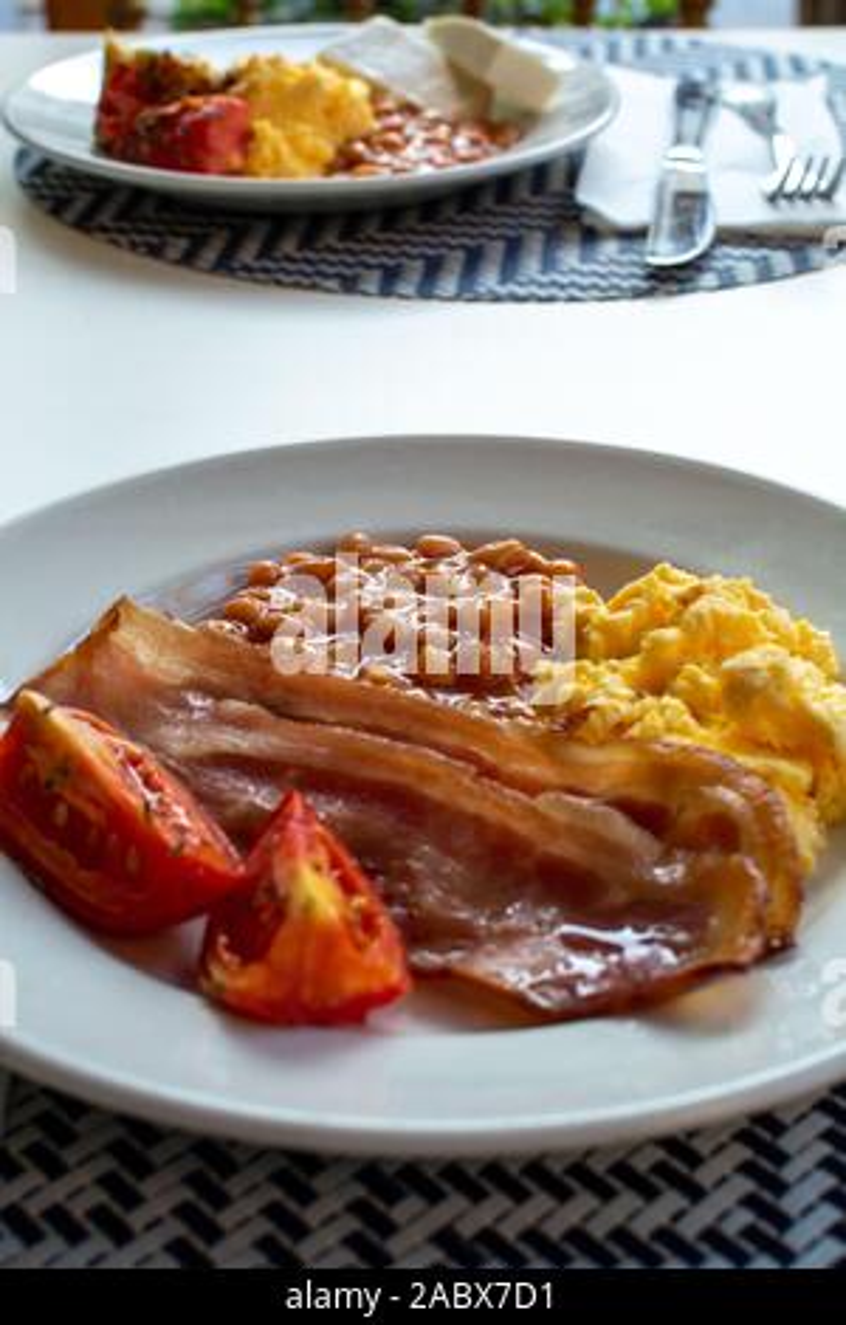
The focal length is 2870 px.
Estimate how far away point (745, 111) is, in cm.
124.7
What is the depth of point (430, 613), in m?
0.834
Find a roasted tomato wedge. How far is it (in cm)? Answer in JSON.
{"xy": [303, 931], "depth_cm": 68.7}
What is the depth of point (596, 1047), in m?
0.682
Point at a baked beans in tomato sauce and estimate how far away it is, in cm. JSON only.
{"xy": [418, 142], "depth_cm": 120.2}
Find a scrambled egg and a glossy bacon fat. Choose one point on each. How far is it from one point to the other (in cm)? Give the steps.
Scrambled egg: pixel (300, 114), depth ≈ 117.8 cm
Glossy bacon fat: pixel (466, 816), depth ≈ 73.7 cm
Difference in the image plane ≈ 27.2 cm
Depth difference = 117.8 − 73.7 = 44.1 cm
Total distance = √(difference in the image plane² + depth difference²) = √(27.2² + 44.1²) = 51.8 cm
